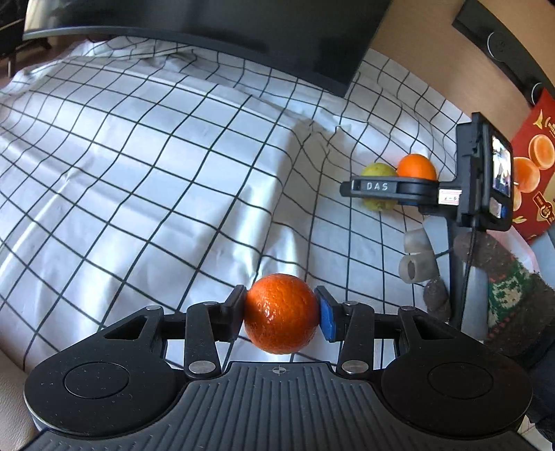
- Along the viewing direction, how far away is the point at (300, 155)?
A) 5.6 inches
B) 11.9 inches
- B
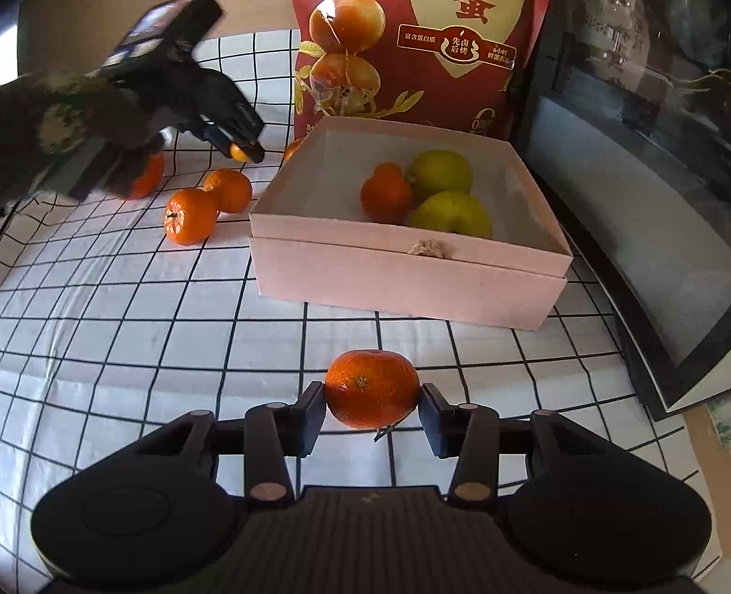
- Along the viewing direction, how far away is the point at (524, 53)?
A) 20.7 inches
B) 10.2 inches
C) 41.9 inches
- B
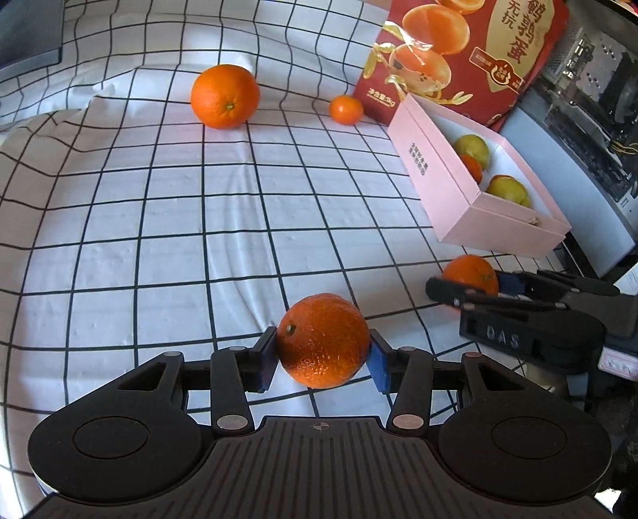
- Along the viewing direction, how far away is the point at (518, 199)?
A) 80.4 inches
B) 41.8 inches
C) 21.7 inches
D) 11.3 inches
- D
